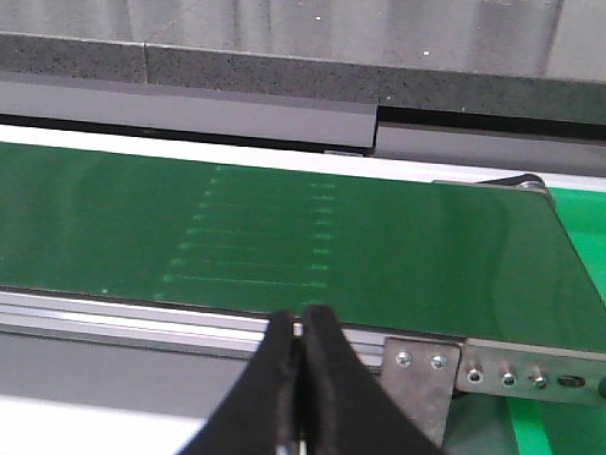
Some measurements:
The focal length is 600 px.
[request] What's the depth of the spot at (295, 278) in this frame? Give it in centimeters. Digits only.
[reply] 30.6
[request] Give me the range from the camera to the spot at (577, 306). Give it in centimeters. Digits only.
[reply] 30.0
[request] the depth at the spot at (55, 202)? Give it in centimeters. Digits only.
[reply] 35.6
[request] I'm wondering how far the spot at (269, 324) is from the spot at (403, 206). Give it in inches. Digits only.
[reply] 10.9
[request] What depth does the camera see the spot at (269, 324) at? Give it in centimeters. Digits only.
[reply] 10.7
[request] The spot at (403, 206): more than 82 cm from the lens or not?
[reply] no
